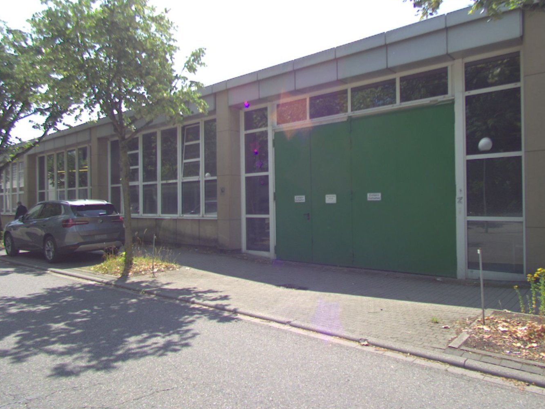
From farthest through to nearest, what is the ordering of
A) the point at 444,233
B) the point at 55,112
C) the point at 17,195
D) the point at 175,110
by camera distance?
1. the point at 17,195
2. the point at 55,112
3. the point at 444,233
4. the point at 175,110

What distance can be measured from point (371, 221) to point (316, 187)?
1.67m

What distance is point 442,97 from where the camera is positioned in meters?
8.17

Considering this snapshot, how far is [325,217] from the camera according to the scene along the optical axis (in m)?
9.96

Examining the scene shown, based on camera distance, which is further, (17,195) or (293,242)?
(17,195)

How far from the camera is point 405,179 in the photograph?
28.5 feet

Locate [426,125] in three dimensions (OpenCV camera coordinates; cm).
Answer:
(317, -159, 839)

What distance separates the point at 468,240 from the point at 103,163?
13.9 meters

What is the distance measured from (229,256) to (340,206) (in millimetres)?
3541

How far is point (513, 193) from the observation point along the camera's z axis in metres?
7.44

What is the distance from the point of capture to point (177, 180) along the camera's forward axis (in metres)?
13.5

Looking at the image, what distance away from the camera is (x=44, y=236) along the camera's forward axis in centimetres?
1082

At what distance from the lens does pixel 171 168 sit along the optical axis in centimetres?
1407

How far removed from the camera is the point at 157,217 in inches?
569

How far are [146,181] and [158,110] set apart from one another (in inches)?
328

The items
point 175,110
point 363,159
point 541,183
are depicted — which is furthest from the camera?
point 363,159

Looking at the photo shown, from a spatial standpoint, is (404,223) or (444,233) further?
(404,223)

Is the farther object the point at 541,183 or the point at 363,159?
the point at 363,159

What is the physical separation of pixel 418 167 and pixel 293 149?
10.8ft

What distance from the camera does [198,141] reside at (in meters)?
13.1

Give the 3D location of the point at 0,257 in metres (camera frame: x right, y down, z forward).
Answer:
(-8.57, 1.62, 12.59)

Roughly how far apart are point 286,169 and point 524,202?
537cm

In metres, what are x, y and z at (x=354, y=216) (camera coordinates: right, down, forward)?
(1.89, 0.27, 9.42)
